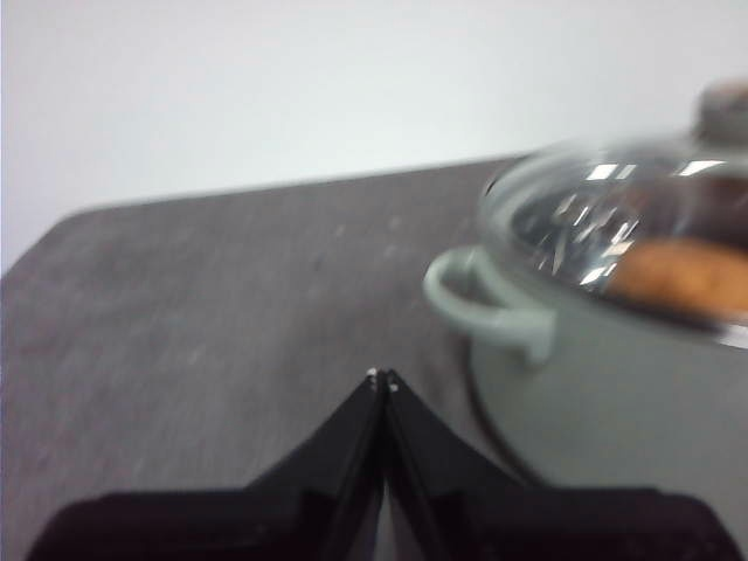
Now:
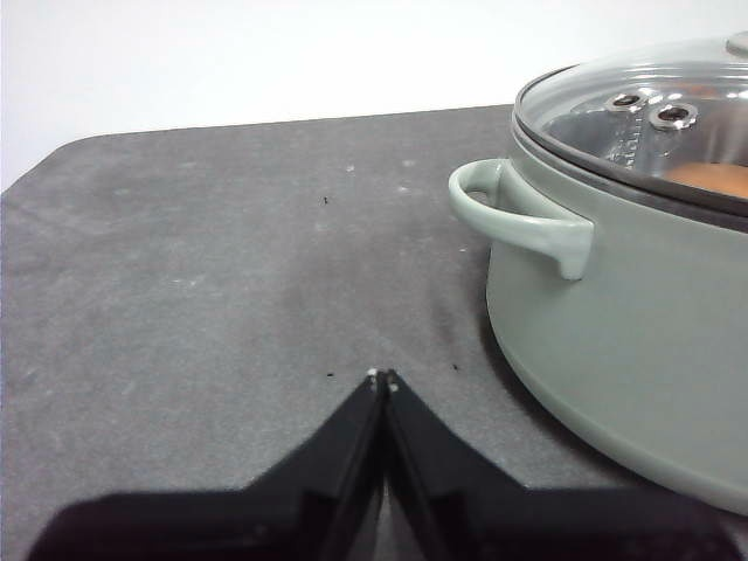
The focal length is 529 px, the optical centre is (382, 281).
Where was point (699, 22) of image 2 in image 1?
[661, 78]
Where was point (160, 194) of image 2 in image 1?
[160, 265]
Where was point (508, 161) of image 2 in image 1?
[480, 249]
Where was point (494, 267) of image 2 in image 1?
[474, 341]
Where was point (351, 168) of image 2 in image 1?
[340, 231]
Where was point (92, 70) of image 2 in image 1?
[91, 145]
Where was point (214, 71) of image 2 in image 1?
[208, 141]
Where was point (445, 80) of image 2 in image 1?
[427, 140]
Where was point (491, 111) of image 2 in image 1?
[471, 168]
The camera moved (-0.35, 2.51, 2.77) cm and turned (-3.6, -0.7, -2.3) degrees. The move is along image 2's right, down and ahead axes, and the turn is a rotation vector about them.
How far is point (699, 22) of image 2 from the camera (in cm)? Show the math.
Match in image 1: (661, 78)
Lens distortion: small
With the camera's turn undone = (661, 78) rotated by (3.6, 0.7, 2.3) degrees = (686, 49)
Shift in y = 49 - 22 = 27 px
Pixels from centre = 49 - 281 = -232 px
Depth = (focal length × move down - pixels from centre × move ahead) / shift = (529 × 2.51 - (-232) × 2.77) / 27 = (1327.79 - (-642.64)) / 27 = 1970.43 / 27 = 73.0 cm
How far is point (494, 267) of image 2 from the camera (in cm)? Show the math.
Match in image 1: (474, 341)
Lens distortion: small
With the camera's turn undone = (474, 341) rotated by (3.6, 0.7, 2.3) degrees = (478, 311)
Shift in y = 311 - 267 = 44 px
Pixels from centre = 311 - 281 = 30 px
Depth = (focal length × move down - pixels from centre × move ahead) / shift = (529 × 2.51 - 30 × 2.77) / 44 = (1327.79 - 83.1) / 44 = 1244.69 / 44 = 28.3 cm
